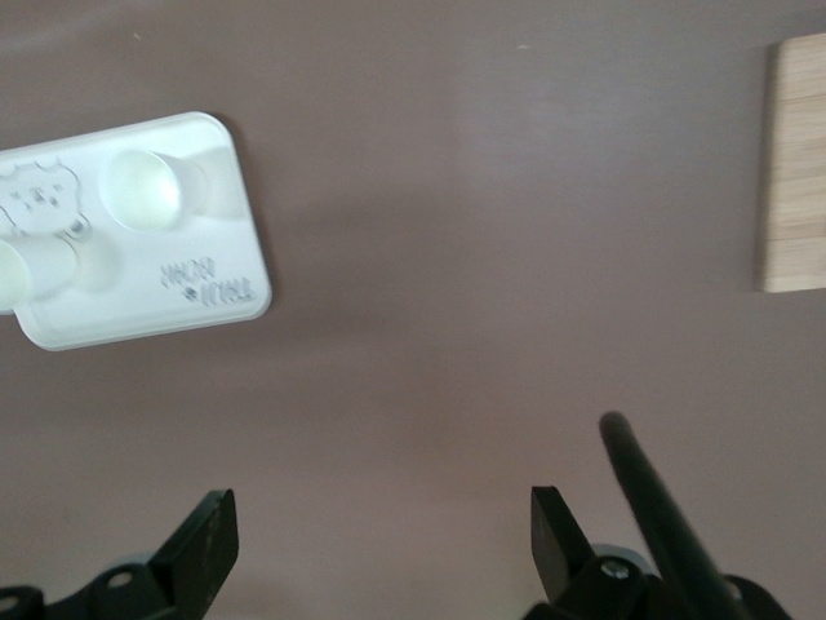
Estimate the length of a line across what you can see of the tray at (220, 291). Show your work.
Real size ≈ 23.1 cm
Edge pixels: (107, 130), (142, 336)
Apparent size = sqrt((142 - 107)^2 + (336 - 130)^2) = 209 px
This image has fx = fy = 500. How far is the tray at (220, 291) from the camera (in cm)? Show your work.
Depth = focal length * real size / apparent size = 500 * 23.1 / 209 = 55.3 cm
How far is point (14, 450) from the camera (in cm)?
65.2
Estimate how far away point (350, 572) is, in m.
0.669
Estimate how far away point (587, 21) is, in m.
0.466
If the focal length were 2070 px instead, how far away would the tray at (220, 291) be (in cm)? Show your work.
Depth = focal length * real size / apparent size = 2070 * 23.1 / 209 = 228.8 cm
